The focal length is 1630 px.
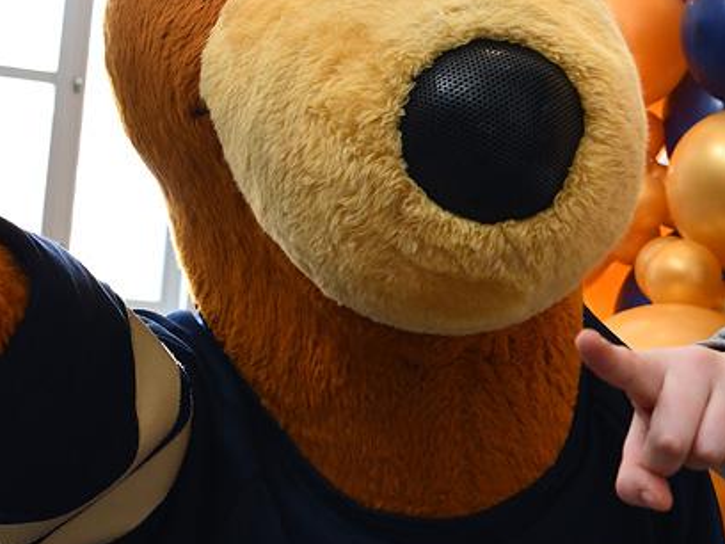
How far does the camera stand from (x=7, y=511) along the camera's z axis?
941 mm

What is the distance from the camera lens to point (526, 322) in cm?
108

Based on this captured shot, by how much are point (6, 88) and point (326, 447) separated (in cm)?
544

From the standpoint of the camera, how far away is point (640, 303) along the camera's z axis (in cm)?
306

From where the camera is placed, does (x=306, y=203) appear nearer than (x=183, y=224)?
Yes

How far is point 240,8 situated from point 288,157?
12 cm

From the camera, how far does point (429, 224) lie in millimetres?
878

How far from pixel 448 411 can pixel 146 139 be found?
261 millimetres

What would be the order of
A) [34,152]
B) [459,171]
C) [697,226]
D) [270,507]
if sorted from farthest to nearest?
1. [34,152]
2. [697,226]
3. [270,507]
4. [459,171]

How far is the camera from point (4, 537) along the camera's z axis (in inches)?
38.0

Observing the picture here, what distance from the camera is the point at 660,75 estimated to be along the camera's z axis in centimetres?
289

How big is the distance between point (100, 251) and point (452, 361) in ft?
18.0

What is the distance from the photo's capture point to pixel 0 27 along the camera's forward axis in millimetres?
6290

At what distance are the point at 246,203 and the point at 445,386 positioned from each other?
172 mm

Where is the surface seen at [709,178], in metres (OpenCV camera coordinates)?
(0.57, -0.15, 2.63)

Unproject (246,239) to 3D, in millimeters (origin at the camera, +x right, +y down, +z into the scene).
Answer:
(-73, -21, 1067)

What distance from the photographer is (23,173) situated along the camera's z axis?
630 cm

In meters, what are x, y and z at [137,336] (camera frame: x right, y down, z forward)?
(-0.13, 0.04, 0.97)

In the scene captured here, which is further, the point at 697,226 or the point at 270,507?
the point at 697,226

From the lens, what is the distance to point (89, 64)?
245 inches

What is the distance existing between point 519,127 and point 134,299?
5.65 meters

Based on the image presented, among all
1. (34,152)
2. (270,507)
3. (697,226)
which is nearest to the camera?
(270,507)

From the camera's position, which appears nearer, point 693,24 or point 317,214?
point 317,214
